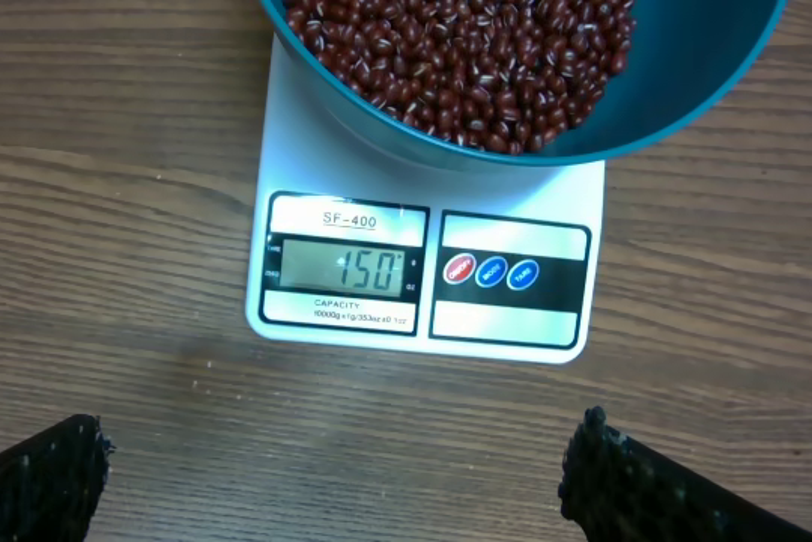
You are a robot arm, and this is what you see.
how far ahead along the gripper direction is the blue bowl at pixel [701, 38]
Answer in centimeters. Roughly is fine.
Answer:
Approximately 10 cm.
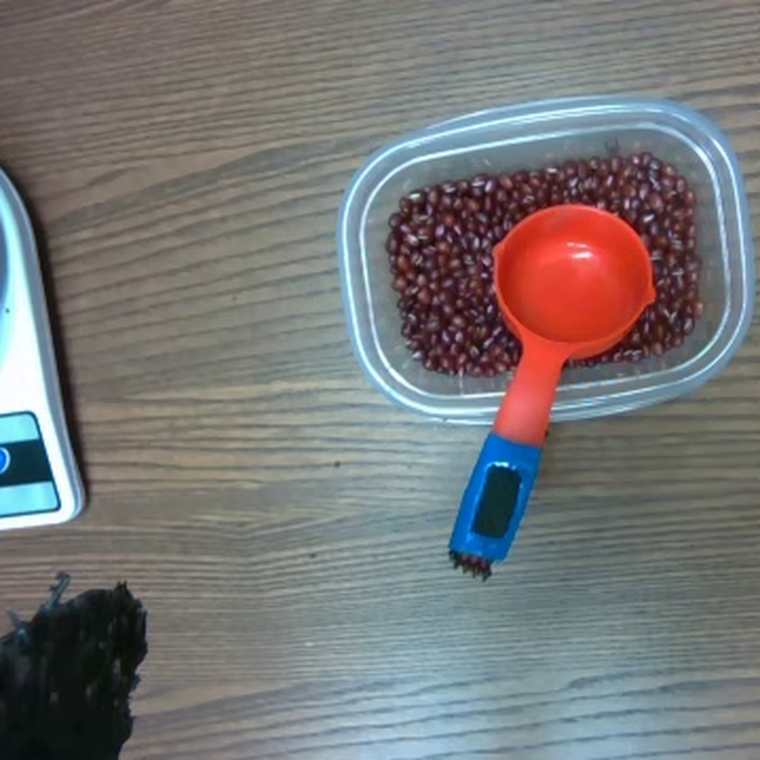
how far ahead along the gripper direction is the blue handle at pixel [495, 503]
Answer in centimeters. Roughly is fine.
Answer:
Approximately 14 cm.
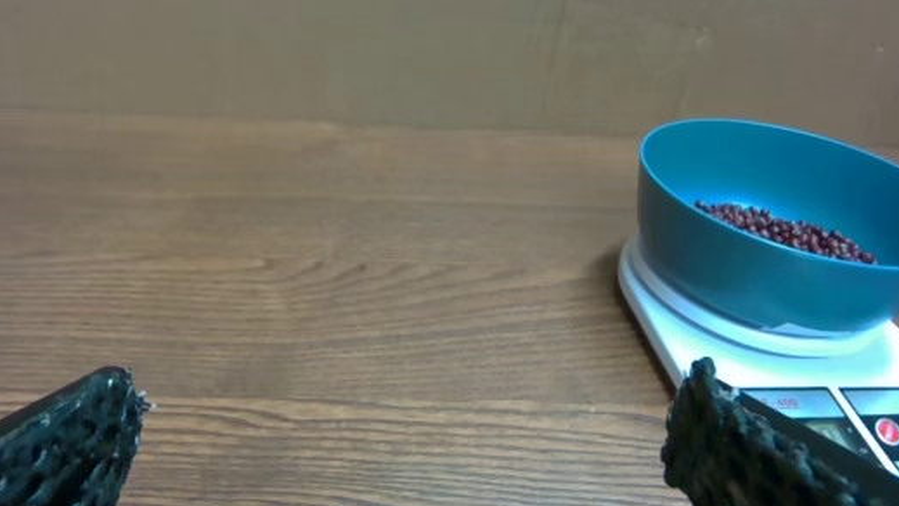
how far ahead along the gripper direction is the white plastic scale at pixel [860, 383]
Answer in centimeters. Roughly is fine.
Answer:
Approximately 15 cm.
